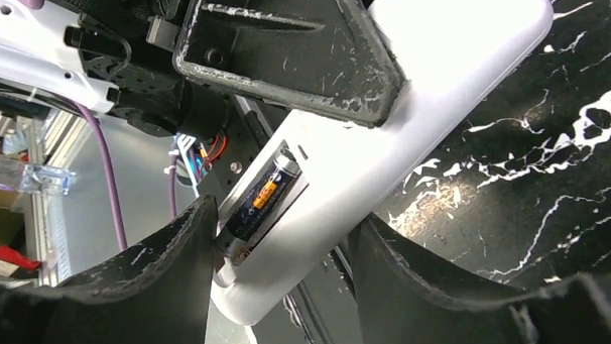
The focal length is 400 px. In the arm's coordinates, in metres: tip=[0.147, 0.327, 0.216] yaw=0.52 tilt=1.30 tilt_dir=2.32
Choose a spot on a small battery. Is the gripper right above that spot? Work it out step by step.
Small battery: at (264, 195)
Spot straight below the gripper: (287, 213)
Error right in the image ≈ 0.009 m (measured parallel to the ground, though from here the point appears left of the landing spot)
Error up in the image ≈ 0.000 m
Image right, in the arm's axes = (cos(yaw), sin(yaw)) = (cos(0.52), sin(0.52)) = (0.868, 0.497)
Image up, in the arm's axes = (-sin(yaw), cos(yaw)) = (-0.497, 0.868)
Move = error right · image right + error up · image up = 0.009 · (0.868, 0.497) + 0.000 · (-0.497, 0.868) = (0.008, 0.004) m
New position = tip + move = (0.147, 0.327) + (0.008, 0.004) = (0.155, 0.331) m
Distance to move = √(0.008² + 0.004²) = 0.009 m
Lined up (within 0.02 m)? 0.009 < 0.02, so yes
